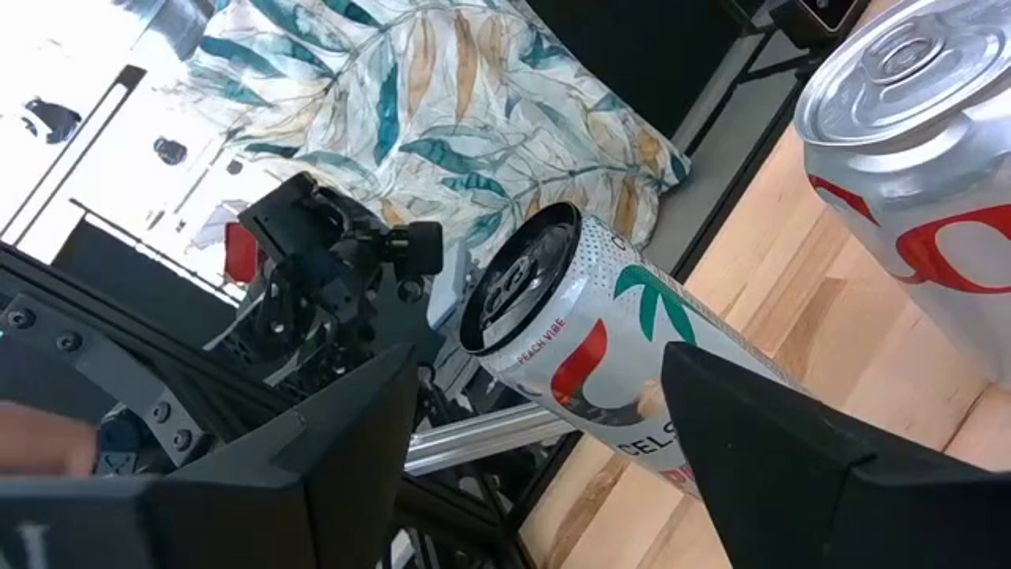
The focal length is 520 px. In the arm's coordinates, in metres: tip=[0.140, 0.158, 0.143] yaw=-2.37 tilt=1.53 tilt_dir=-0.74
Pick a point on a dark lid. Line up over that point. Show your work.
Dark lid: at (514, 291)
Spot straight below the gripper: below the image
Error right in the image ≈ -0.006 m
Error up in the image ≈ 0.040 m
Image right, in the arm's axes = (cos(yaw), sin(yaw)) = (cos(-2.37), sin(-2.37)) = (-0.717, -0.697)
Image up, in the arm's axes = (-sin(yaw), cos(yaw)) = (0.697, -0.717)
Move = error right * image right + error up * image up = -0.006 * (-0.717, -0.697) + 0.040 * (0.697, -0.717) = (0.032, -0.024) m
Goal = tip + move = (0.140, 0.158) + (0.032, -0.024) = (0.172, 0.134) m
Length of the move = sqrt(0.032^2 + (-0.024)^2) = 0.040 m
Already lined up (within 0.02 m)? 0.040 >= 0.02, so no
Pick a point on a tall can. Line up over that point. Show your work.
Tall can: at (577, 313)
Spot straight below the gripper: below the image
Error right in the image ≈ 0.005 m
Error up in the image ≈ 0.024 m
Image right, in the arm's axes = (cos(yaw), sin(yaw)) = (cos(-2.37), sin(-2.37)) = (-0.717, -0.697)
Image up, in the arm's axes = (-sin(yaw), cos(yaw)) = (0.697, -0.717)
Move = error right * image right + error up * image up = 0.005 * (-0.717, -0.697) + 0.024 * (0.697, -0.717) = (0.013, -0.021) m
Goal = tip + move = (0.140, 0.158) + (0.013, -0.021) = (0.153, 0.137) m
Length of the move = sqrt(0.013^2 + (-0.021)^2) = 0.025 m
Already lined up (within 0.02 m)? 0.025 >= 0.02, so no
